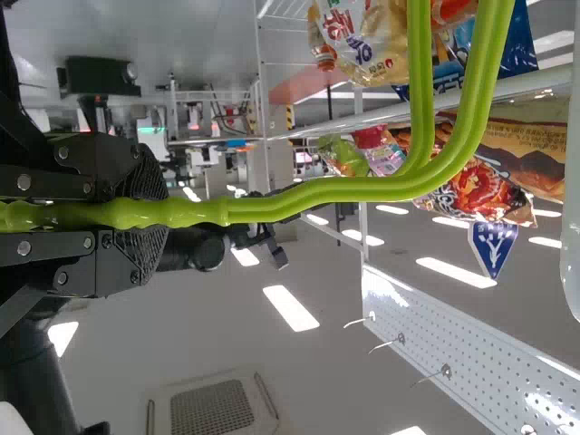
> Which of the point at (35, 218) or the point at (280, 207) is the shorter distance from the camera?
A: the point at (35, 218)
B: the point at (280, 207)
A
> Which is at a greater distance from the camera, the point at (113, 227) or the basket handle at (317, 192)?
A: the basket handle at (317, 192)
B: the point at (113, 227)
A
> I need to know: is the point at (84, 209) over 5 centimetres from the camera?
A: No
B: Yes
B
> Estimate how far from the lens the point at (143, 209) is.
A: 143 centimetres
B: 65 centimetres
C: 30 centimetres
D: 13 centimetres
D
> For the log: distance between the point at (113, 227) and the point at (280, 207)?
A: 6 centimetres
B: 2 centimetres
C: 3 centimetres
D: 13 centimetres
A
> How far off is the point at (84, 209) from the basket handle at (317, 192)?
A: 19 centimetres
B: 9 centimetres
B
